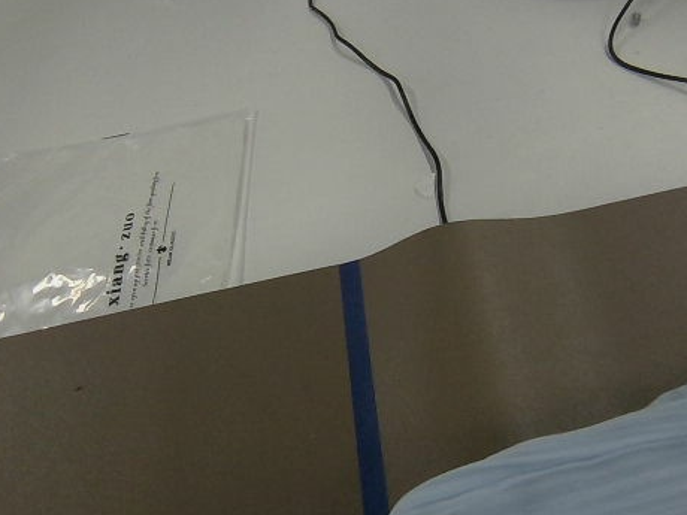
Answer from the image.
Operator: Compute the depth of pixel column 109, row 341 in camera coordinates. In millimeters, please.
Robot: 338 millimeters
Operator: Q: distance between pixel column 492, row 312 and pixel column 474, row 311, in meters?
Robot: 0.008 meters
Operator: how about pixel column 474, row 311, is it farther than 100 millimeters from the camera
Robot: yes
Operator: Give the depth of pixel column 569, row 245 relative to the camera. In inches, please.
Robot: 12.0 inches
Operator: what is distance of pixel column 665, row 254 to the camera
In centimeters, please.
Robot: 29.0 centimeters
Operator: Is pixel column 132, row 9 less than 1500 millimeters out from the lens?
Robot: yes
